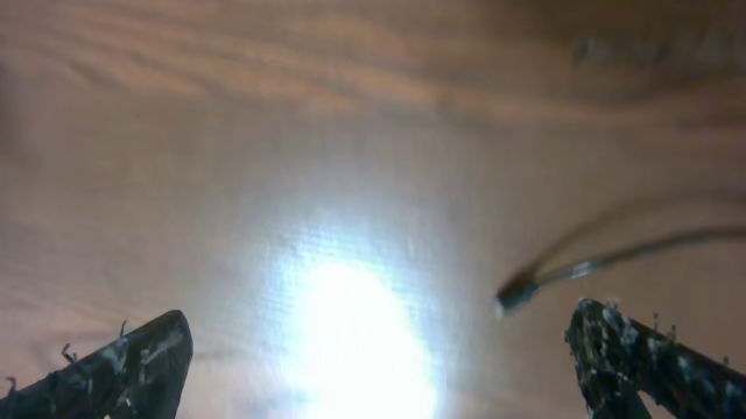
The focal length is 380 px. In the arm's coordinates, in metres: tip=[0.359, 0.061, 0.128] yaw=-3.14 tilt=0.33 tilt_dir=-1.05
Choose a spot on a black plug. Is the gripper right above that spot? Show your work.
Black plug: at (514, 299)
Where the gripper would land: (409, 234)
Error right in the picture ≈ 0.064 m
Error up in the picture ≈ -0.037 m
Picture right, in the arm's axes = (cos(yaw), sin(yaw)) = (cos(-3.14), sin(-3.14)) = (-1.000, -0.002)
Picture up, in the arm's axes = (-sin(yaw), cos(yaw)) = (0.002, -1.000)
Move = error right × picture right + error up × picture up = 0.064 × (-1.000, -0.002) + (-0.037) × (0.002, -1.000) = (-0.064, 0.037) m
Target = tip + move = (0.359, 0.061) + (-0.064, 0.037) = (0.295, 0.098) m
Distance to move = √((-0.064)² + 0.037²) = 0.074 m
Lined up (within 0.02 m)? 0.074 ≥ 0.02, so no
